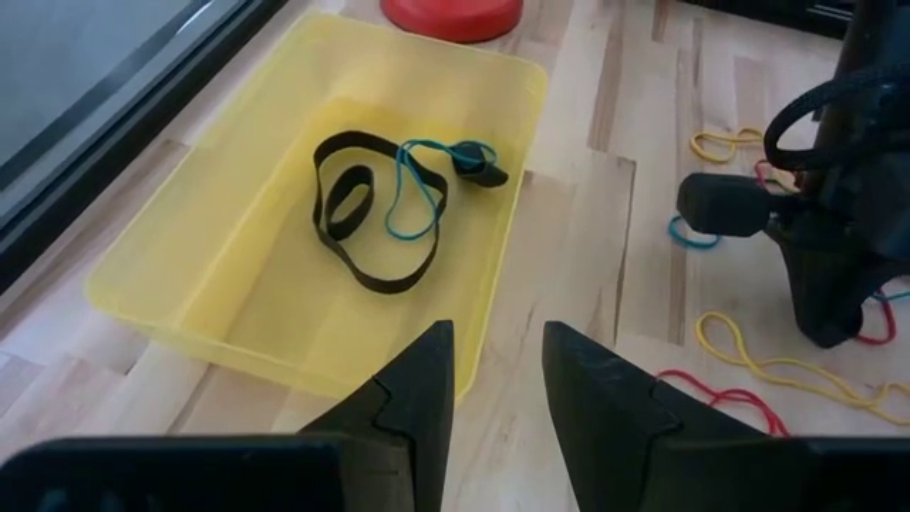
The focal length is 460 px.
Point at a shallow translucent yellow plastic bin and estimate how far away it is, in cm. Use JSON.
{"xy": [216, 275], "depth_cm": 28.9}
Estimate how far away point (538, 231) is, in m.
0.331
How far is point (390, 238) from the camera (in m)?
0.314
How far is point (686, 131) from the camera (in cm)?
40.4
